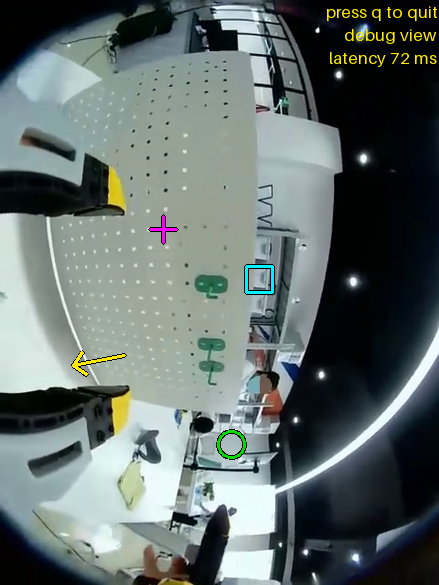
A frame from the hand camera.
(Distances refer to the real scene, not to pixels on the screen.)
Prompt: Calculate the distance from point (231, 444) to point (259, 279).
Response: 4473 mm

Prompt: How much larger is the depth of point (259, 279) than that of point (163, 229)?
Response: 1951 mm

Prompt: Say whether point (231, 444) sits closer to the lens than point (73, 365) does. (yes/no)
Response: No

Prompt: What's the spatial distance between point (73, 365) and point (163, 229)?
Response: 368 mm

